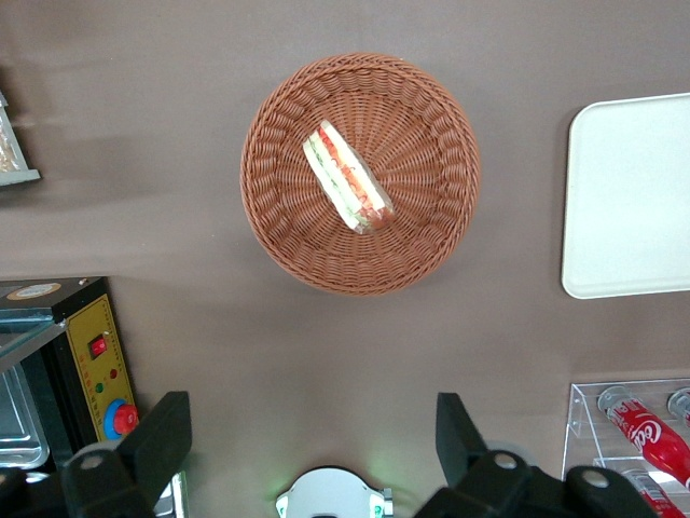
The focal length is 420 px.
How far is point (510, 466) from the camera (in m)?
0.10
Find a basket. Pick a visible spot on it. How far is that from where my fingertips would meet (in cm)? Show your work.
Where the fingertips would meet: pixel (316, 398), depth: about 16.3 cm
Basket: pixel (389, 108), depth: about 52.2 cm
Forward = object depth - fingertip depth = 52.2 - 16.3 = 35.9 cm
Right of the fingertips: about 6.4 cm
Down from the fingertips: about -24.8 cm
Distance = sqrt(forward^2 + right^2 + down^2) = sqrt(35.9^2 + 6.4^2 + (-24.8)^2) = 44.1 cm
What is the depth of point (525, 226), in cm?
57.6
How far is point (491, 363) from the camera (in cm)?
64.2
